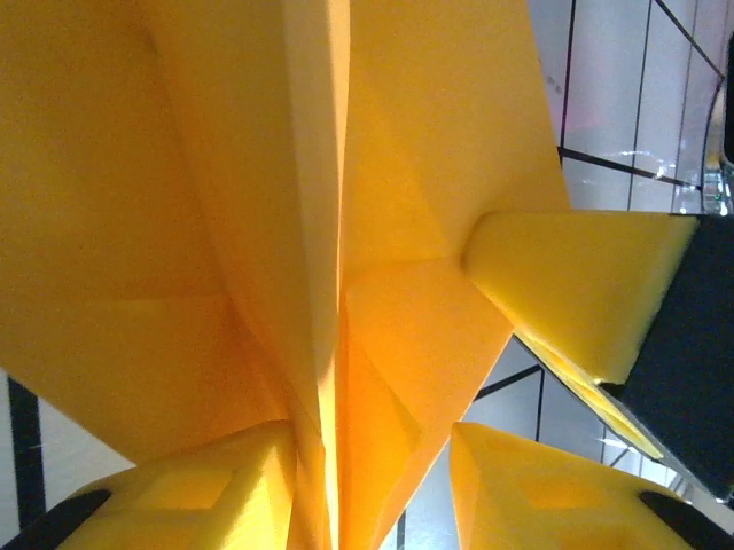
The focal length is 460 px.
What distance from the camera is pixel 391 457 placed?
10.0cm

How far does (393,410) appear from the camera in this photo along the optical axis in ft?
0.333

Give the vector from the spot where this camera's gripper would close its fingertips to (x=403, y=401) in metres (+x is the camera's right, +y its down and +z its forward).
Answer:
(0.007, -0.006, 0.009)

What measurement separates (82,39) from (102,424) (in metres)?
0.068

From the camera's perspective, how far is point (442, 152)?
0.097 m

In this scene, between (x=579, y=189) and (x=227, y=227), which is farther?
(x=579, y=189)

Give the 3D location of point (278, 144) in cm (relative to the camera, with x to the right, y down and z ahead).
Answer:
(-1.4, -2.1, 7.2)

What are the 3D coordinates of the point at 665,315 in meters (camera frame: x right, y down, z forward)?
(0.053, 0.007, 0.079)

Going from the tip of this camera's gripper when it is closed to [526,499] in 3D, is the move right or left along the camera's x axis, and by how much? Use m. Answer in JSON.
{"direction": "right", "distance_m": 0.021}

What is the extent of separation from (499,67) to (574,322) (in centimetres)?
5.5

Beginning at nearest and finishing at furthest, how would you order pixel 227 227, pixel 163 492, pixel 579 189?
pixel 163 492
pixel 227 227
pixel 579 189

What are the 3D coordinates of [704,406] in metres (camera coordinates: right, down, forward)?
(0.061, 0.023, 0.080)

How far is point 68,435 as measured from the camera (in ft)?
0.270

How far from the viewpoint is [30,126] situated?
0.073m

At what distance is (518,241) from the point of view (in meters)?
0.094

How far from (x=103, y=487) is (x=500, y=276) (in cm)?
7.9

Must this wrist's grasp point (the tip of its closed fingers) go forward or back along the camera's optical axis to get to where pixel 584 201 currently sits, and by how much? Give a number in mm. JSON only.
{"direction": "forward", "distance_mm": 134}

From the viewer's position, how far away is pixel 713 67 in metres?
0.380

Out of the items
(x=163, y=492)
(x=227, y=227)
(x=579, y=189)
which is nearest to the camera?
(x=163, y=492)

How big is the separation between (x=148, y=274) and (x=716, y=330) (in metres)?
0.105

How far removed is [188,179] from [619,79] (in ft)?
0.805

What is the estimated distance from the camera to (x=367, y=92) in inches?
3.54

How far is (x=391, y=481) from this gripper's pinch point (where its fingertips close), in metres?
0.013

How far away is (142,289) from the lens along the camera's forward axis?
0.087 m

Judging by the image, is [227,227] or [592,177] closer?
[227,227]

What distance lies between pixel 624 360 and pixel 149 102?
0.098 m
